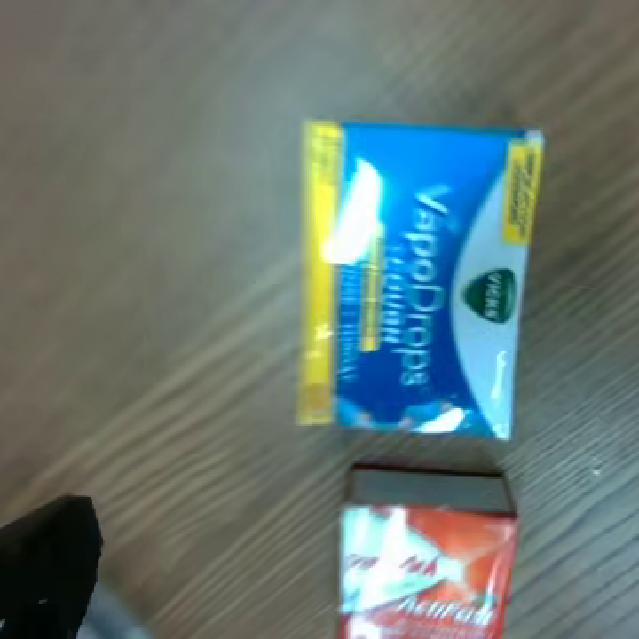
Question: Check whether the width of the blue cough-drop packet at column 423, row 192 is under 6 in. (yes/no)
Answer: yes

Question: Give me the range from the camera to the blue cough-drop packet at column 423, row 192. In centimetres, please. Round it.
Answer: 20 cm.

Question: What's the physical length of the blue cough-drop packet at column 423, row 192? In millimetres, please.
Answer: 108 mm.

